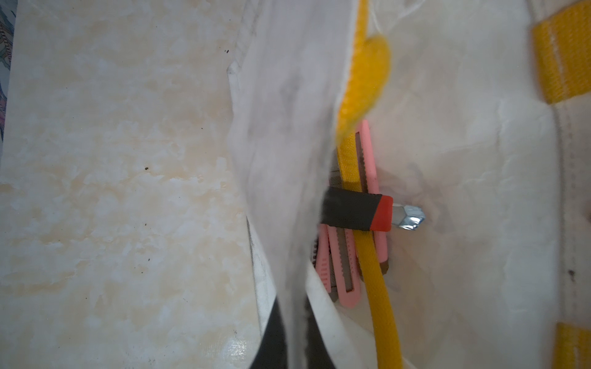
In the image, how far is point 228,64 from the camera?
0.268m

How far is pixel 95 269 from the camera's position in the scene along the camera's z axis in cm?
23.8

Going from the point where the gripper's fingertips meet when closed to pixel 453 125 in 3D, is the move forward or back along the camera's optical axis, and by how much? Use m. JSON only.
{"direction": "forward", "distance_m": 0.032}

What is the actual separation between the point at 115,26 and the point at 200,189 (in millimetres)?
223

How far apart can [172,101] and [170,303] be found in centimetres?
22.8

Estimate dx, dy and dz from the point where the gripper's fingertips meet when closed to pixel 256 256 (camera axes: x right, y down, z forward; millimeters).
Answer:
(-45, 36, 157)

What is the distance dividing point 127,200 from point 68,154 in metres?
0.086

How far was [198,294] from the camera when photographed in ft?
0.801

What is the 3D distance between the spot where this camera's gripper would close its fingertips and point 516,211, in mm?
130

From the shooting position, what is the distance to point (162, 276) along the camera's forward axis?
0.796ft

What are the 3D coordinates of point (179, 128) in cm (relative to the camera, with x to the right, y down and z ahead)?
(-14.1, -6.0, 25.7)

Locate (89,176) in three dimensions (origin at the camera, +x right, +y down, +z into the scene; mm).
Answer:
(-241, -3, 245)

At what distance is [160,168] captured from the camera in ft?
0.826

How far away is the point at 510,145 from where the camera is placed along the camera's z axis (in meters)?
0.117

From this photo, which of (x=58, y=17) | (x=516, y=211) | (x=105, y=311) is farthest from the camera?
(x=58, y=17)

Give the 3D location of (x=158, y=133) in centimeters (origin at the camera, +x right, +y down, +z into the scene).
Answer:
(-16.5, -5.3, 25.5)

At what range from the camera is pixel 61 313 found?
23.2 cm

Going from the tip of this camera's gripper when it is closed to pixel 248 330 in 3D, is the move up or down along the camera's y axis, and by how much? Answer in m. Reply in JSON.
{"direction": "down", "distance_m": 0.117}

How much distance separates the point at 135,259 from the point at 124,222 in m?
0.043

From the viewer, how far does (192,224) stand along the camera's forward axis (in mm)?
250

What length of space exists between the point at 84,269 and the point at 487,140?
38.9 centimetres

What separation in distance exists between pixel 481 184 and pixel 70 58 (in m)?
0.430

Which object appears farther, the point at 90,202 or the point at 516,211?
the point at 90,202

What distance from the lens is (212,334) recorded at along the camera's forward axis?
0.242 meters

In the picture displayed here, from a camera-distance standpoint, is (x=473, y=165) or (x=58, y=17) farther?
(x=58, y=17)

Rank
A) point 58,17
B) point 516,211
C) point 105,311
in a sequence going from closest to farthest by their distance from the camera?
point 516,211, point 105,311, point 58,17
